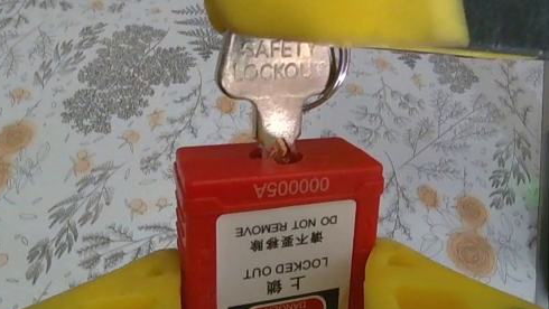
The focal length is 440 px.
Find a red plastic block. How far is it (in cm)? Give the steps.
Pixel: (276, 239)
Edges: (181, 263), (368, 253)
Size in the image = √((368 - 181)² + (263 - 253)²) = 187 px
Physical size ≈ 3.6 cm
Depth = focal length × physical size / size in the image = 440 × 3.6 / 187 = 8.5 cm
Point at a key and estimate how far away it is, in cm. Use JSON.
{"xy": [271, 73], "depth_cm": 8.0}
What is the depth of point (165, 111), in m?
0.41
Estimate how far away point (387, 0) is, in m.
0.06
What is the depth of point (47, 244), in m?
0.32
